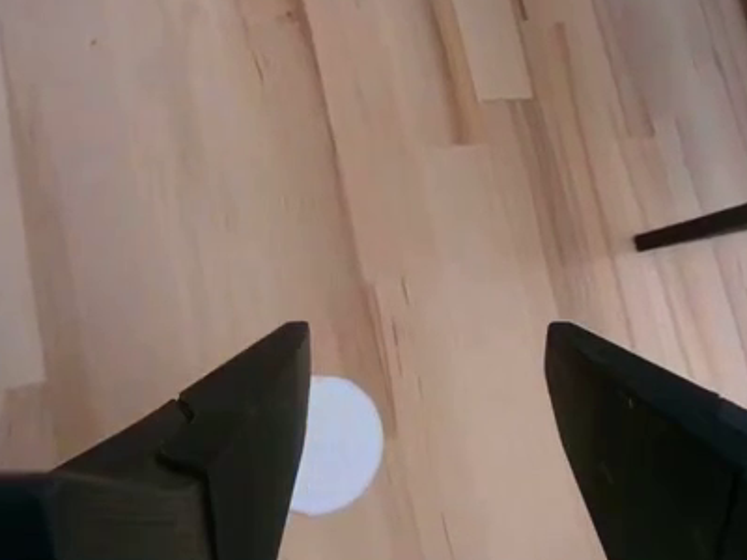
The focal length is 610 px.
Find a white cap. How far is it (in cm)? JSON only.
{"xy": [342, 443], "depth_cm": 20.5}
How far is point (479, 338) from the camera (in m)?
0.315
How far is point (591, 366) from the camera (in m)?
0.088
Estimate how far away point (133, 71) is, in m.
0.268
